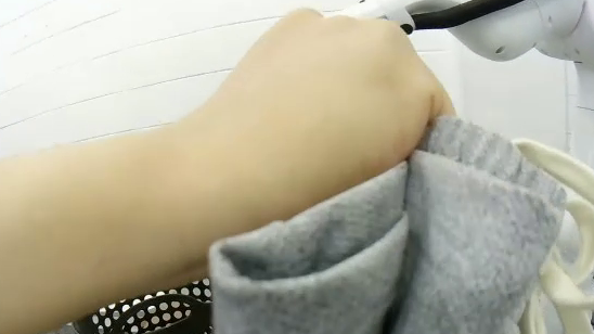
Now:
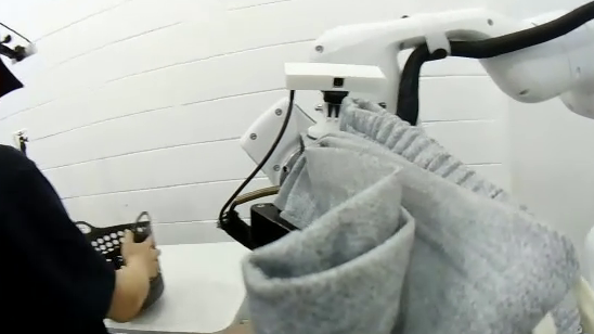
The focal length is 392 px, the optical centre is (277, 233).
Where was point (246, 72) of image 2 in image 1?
[192, 54]
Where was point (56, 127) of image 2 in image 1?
[10, 117]
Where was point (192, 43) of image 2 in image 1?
[139, 28]
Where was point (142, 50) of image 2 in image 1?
[91, 37]
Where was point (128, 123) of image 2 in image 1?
[77, 110]
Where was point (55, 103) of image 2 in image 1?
[8, 94]
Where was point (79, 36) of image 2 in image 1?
[31, 25]
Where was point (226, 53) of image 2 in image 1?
[172, 36]
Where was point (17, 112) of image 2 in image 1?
out of view
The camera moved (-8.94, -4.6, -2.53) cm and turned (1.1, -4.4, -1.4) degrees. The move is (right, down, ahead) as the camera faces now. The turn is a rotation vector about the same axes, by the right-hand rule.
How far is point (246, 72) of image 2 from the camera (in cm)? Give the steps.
Match in image 1: (192, 54)
Lens distortion: too large to triangulate
Depth ≈ 156.3 cm
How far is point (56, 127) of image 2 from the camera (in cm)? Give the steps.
Match in image 1: (10, 117)
Lens distortion: too large to triangulate
Depth ≈ 179.6 cm
